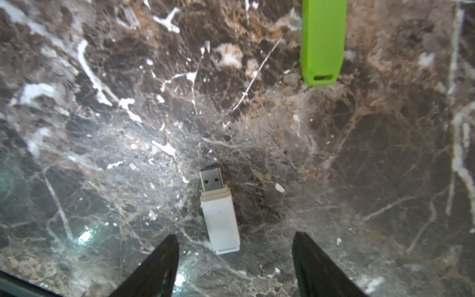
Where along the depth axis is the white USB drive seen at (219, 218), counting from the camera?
Around 99mm
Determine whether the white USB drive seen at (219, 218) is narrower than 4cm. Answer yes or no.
Yes
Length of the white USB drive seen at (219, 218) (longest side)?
Around 54mm
